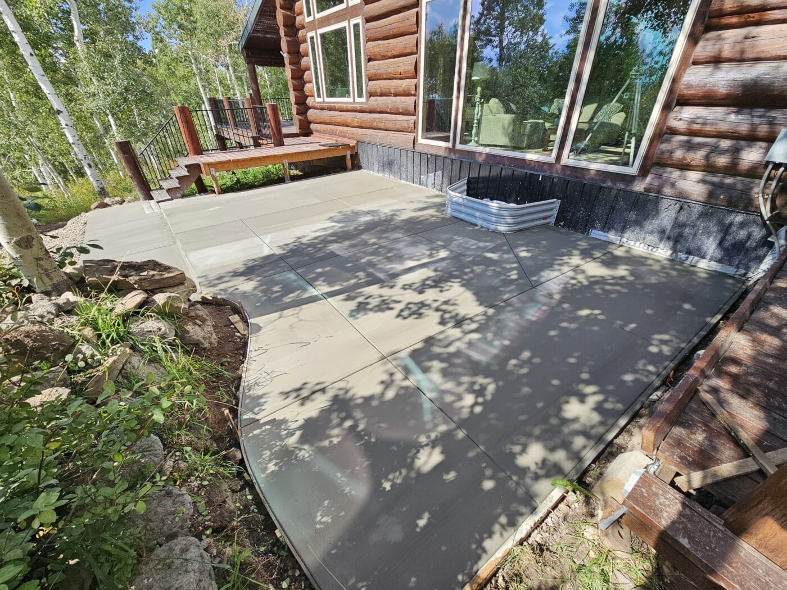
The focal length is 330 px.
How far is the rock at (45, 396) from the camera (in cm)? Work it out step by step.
Edges: (26, 401), (70, 390)
Real size ≈ 23.8 cm
Size in pixels = √((70 − 26)² + (401 − 390)²) = 45 px
Distance from the camera = focal length × real size ÷ size in pixels = 330 × 23.8 ÷ 45 = 174.5 cm
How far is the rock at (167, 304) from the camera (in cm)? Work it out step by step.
Edges: (145, 301), (188, 305)
Real size ≈ 37.3 cm
Size in pixels = √((188 − 145)² + (305 − 301)²) = 43 px
Distance from the camera = focal length × real size ÷ size in pixels = 330 × 37.3 ÷ 43 = 286.3 cm
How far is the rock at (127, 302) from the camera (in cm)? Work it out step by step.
Edges: (114, 314), (145, 292)
Real size ≈ 31.3 cm
Size in pixels = √((145 − 114)² + (314 − 292)²) = 38 px
Distance from the camera = focal length × real size ÷ size in pixels = 330 × 31.3 ÷ 38 = 271.8 cm
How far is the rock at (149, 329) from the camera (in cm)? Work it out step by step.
Edges: (128, 329), (175, 330)
Real size ≈ 36.4 cm
Size in pixels = √((175 − 128)² + (330 − 329)²) = 47 px
Distance from the camera = focal length × real size ÷ size in pixels = 330 × 36.4 ÷ 47 = 255.6 cm
